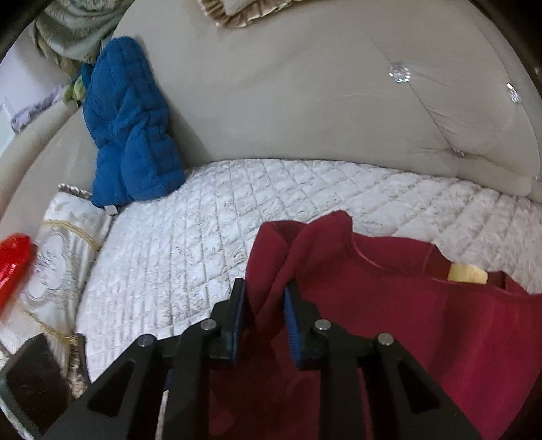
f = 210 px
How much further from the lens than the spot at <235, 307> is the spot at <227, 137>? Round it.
11 inches

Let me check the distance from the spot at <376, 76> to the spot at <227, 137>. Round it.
12 inches

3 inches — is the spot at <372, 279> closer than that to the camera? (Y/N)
N

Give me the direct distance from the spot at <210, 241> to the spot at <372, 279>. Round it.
8 inches

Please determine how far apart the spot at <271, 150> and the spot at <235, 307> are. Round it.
12 inches

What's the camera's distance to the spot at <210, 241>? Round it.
11 inches

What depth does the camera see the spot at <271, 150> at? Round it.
14 inches

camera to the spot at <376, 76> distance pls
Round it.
6 inches

